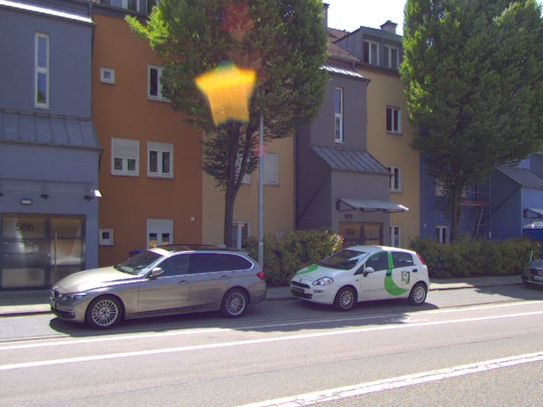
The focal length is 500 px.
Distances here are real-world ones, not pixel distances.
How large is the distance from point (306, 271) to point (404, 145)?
13760 mm

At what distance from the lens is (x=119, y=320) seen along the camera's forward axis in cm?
975

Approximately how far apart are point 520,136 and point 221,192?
12.3 meters

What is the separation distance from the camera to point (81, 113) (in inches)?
630

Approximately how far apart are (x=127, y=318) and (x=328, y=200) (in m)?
10.4

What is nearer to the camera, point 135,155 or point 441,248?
point 135,155

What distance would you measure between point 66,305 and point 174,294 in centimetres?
204

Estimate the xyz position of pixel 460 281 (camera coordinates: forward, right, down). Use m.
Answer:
(16.90, 6.51, 2.58)

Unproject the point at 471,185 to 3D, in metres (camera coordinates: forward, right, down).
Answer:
(26.28, 10.56, -0.91)

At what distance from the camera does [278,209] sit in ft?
67.5

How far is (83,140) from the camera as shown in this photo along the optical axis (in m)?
14.6

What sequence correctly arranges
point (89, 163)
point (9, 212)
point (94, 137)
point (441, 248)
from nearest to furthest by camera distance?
1. point (9, 212)
2. point (89, 163)
3. point (94, 137)
4. point (441, 248)

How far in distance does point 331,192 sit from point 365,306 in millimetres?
6947

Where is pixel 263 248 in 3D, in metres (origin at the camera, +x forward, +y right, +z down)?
(15.52, -0.23, 1.36)

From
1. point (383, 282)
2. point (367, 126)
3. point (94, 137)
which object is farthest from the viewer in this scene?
point (367, 126)

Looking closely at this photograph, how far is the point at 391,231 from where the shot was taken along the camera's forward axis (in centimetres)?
2365

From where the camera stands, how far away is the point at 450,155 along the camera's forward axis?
2115 centimetres

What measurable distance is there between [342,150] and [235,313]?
11346 mm

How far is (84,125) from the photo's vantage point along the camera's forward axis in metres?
15.5

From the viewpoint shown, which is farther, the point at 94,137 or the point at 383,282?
the point at 94,137

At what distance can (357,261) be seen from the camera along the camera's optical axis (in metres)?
12.5

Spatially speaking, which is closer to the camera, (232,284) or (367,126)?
(232,284)

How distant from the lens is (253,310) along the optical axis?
11127 mm
